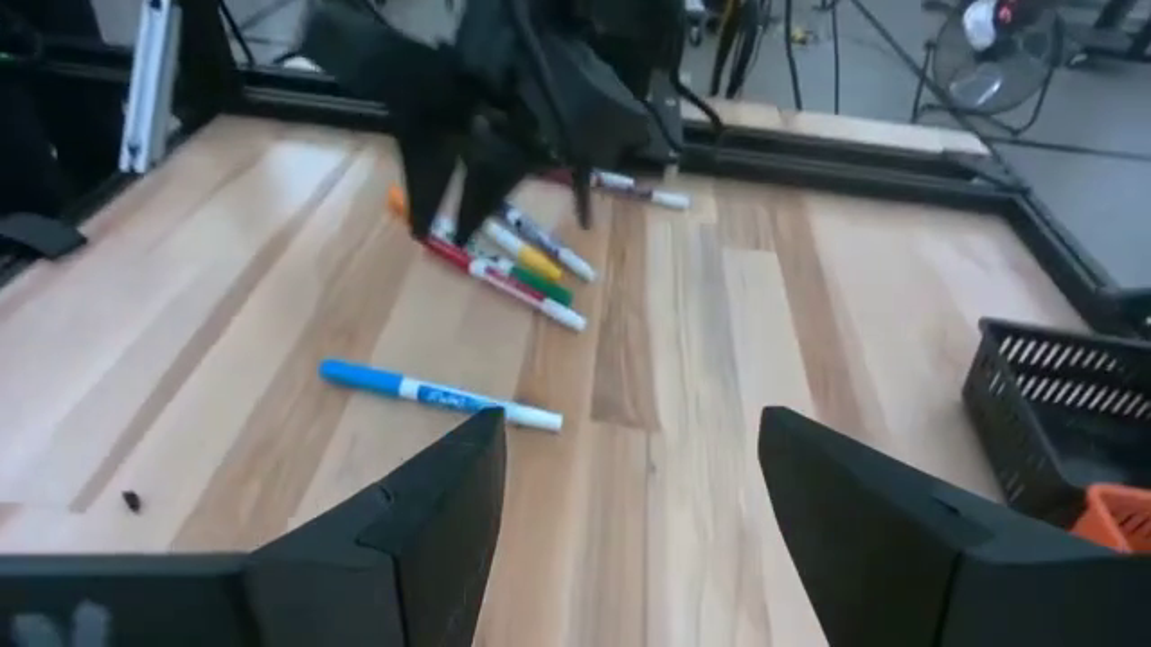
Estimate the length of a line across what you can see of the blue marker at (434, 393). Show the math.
Actual size ≈ 13.7 cm
Opposite edges: (318, 368), (562, 422)
Size in pixels = √((562 − 318)² + (422 − 368)²) = 250 px
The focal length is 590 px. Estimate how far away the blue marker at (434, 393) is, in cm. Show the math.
Depth = focal length × actual size ÷ size in pixels = 590 × 13.7 ÷ 250 = 32.3 cm
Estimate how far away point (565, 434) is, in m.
0.315
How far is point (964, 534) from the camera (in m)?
0.060
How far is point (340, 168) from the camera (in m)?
0.480
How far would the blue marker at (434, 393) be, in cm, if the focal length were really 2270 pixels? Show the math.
Depth = focal length × actual size ÷ size in pixels = 2270 × 13.7 ÷ 250 = 124.4 cm
